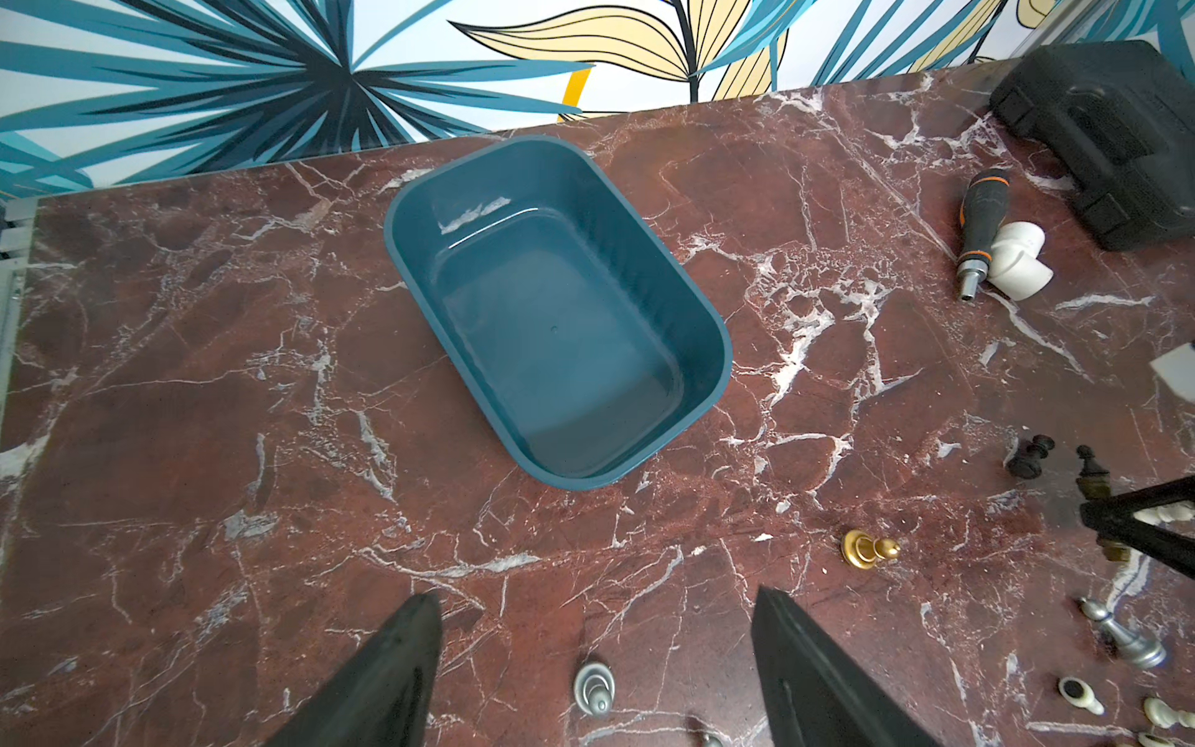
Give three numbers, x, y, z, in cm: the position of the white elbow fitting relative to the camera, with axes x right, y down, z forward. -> (39.5, -8.6, 39.0)
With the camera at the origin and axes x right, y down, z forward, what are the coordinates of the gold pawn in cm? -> (18.9, 11.8, 29.3)
